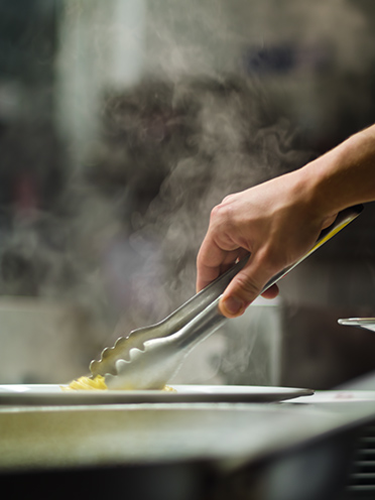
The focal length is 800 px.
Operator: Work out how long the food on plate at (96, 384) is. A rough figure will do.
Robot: about 9 cm
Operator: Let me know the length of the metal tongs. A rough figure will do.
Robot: about 23 cm
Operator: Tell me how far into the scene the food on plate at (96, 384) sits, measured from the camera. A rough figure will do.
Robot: about 61 cm
